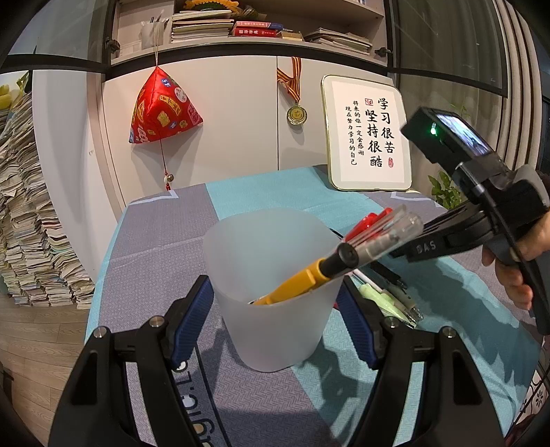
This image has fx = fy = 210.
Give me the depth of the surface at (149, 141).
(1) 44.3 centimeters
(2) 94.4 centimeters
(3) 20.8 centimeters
1
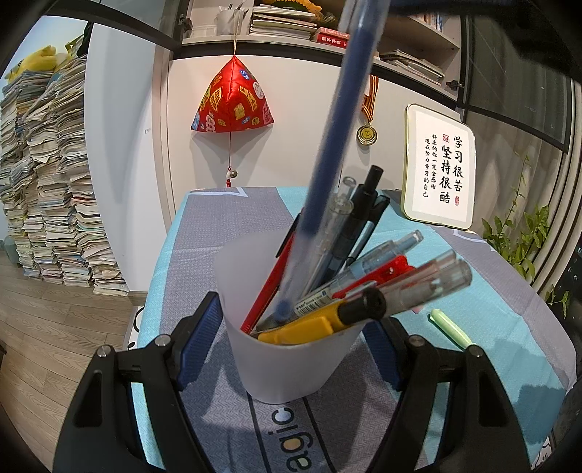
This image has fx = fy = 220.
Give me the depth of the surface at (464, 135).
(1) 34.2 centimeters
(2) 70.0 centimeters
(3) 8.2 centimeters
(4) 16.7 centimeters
1
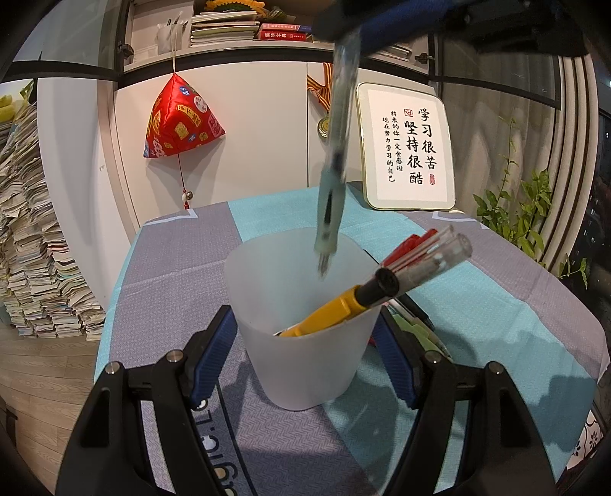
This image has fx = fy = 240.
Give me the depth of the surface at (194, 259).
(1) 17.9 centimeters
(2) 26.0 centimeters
2
